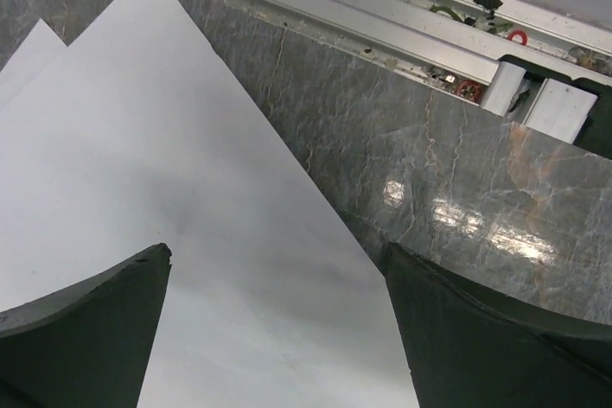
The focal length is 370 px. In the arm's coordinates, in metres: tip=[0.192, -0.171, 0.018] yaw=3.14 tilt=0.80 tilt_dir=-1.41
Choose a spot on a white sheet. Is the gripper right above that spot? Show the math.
White sheet: at (142, 160)
Going straight down, the gripper lands at: (280, 246)
Offset right in the picture ≈ -0.062 m
Offset up in the picture ≈ 0.038 m
Picture right, in the arm's axes = (cos(yaw), sin(yaw)) = (cos(3.14), sin(3.14)) = (-1.000, 0.002)
Picture up, in the arm's axes = (-sin(yaw), cos(yaw)) = (-0.002, -1.000)
Move = offset right × picture right + offset up × picture up = -0.062 × (-1.000, 0.002) + 0.038 × (-0.002, -1.000) = (0.062, -0.038) m
Goal = tip + move = (0.192, -0.171) + (0.062, -0.038) = (0.254, -0.209) m
Length of the move = √(0.062² + (-0.038)²) = 0.073 m
Lined up (within 0.02 m)? 0.073 ≥ 0.02, so no
